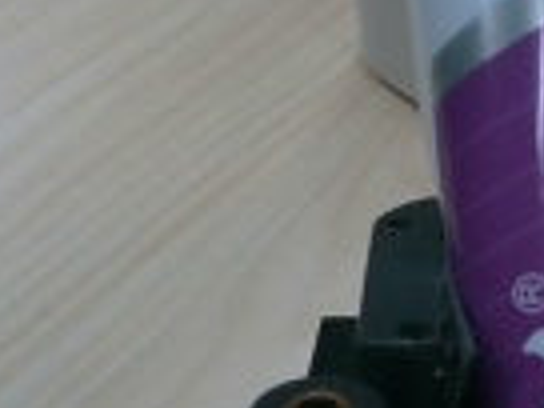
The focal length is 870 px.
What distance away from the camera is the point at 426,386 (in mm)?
76

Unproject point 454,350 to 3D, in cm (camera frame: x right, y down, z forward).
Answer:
(1.7, 1.4, 8.0)

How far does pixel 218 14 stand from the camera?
0.317 m

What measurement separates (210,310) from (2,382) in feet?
0.184

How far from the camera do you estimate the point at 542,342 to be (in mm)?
82

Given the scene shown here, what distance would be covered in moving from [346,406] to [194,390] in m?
0.171

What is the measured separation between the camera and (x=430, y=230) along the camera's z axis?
0.103 metres

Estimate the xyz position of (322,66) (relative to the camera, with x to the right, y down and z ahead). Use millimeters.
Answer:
(18, -47, 297)

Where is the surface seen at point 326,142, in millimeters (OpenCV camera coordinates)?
(18, -20, 278)

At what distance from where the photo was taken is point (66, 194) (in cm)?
28.0

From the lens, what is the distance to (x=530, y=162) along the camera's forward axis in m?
0.082

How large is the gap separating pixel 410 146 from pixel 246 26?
0.078 metres

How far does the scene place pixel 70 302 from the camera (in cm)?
25.8

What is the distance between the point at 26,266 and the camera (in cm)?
26.7

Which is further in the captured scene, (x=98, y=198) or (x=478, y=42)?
(x=98, y=198)

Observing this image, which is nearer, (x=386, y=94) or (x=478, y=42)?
(x=478, y=42)

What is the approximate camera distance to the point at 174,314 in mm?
251

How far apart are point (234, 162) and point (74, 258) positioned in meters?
0.054

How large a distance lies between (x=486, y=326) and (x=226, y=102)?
0.216 meters
